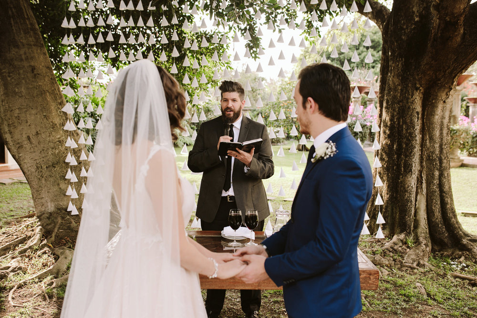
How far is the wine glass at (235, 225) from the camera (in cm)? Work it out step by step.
Opposite edges: (235, 209), (236, 247)
Actual size ≈ 24.2 cm
Size in pixels = sqrt((236 - 235)^2 + (247 - 209)^2) = 38 px
Focal length ≈ 360 px
Distance = focal length * actual size / size in pixels = 360 * 24.2 / 38 = 229.3 cm
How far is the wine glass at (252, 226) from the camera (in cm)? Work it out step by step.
Opposite edges: (251, 209), (251, 245)
Actual size ≈ 22.7 cm
Size in pixels = 245 - 209 = 36 px
Distance = focal length * actual size / size in pixels = 360 * 22.7 / 36 = 227.0 cm
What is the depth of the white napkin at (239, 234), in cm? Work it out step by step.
Opposite edges: (221, 233), (251, 233)
Actual size ≈ 21.3 cm
Size in pixels = 251 - 221 = 30 px
Distance = focal length * actual size / size in pixels = 360 * 21.3 / 30 = 255.6 cm
